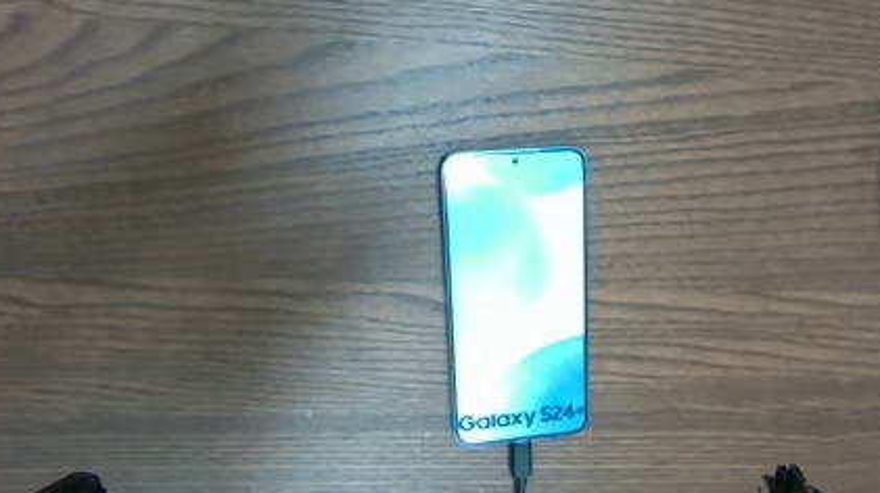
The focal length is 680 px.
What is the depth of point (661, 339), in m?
0.387
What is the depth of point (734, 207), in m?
0.378
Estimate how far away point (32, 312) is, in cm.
32.5
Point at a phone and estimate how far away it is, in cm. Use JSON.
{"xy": [515, 293], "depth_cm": 35.6}
